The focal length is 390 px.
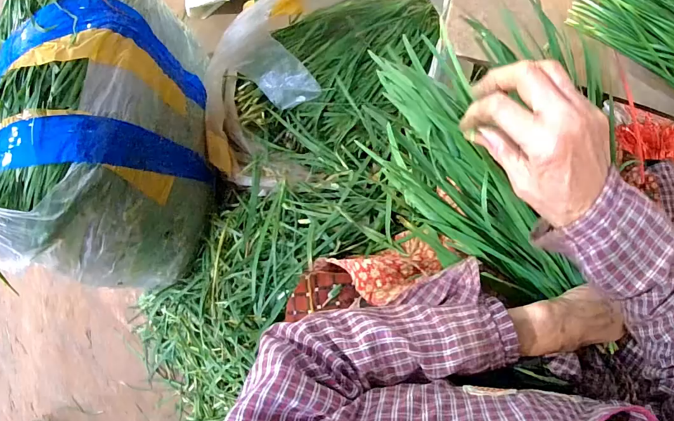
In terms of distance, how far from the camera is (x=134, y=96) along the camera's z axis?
1.553 feet

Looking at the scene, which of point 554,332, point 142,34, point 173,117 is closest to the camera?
point 554,332

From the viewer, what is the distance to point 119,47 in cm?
43.8

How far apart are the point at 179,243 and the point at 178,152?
170 millimetres

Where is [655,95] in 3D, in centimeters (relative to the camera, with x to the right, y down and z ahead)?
(40.8, -13.6, 36.4)

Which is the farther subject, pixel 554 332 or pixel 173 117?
pixel 173 117

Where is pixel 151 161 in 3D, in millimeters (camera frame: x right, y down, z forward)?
(-279, -61, 533)

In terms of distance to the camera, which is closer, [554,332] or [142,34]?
[554,332]

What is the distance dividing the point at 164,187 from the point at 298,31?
0.410 metres

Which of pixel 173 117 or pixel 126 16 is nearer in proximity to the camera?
pixel 126 16

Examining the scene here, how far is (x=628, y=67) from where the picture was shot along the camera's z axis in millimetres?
374

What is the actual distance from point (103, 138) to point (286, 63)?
1.122 feet

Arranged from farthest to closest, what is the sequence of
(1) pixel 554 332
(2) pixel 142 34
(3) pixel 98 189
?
(2) pixel 142 34, (3) pixel 98 189, (1) pixel 554 332

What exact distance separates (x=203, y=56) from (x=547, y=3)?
64.7cm

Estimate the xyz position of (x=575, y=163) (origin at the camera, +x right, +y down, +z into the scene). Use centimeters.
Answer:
(14.6, -2.5, 20.7)

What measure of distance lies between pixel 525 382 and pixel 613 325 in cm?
10.4

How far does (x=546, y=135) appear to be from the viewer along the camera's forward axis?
209 mm

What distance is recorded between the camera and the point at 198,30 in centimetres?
101.8

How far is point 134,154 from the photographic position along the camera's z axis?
0.489 m

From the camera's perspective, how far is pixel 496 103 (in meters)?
0.229

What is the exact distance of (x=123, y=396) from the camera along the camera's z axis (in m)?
0.886

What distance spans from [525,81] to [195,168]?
616 millimetres

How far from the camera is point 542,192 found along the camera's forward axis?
0.751ft
